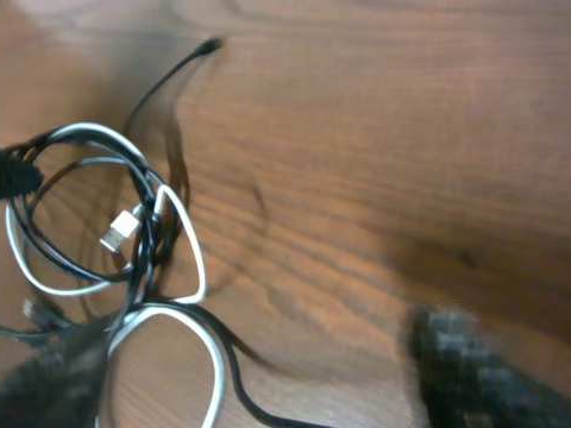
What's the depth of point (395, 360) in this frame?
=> 0.187 m
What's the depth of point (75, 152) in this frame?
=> 0.364 m
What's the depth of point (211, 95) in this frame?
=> 0.313 m
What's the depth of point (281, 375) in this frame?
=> 0.205 m
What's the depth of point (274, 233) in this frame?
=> 0.239 m
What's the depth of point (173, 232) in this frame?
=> 0.271 m
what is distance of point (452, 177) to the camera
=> 0.209 m
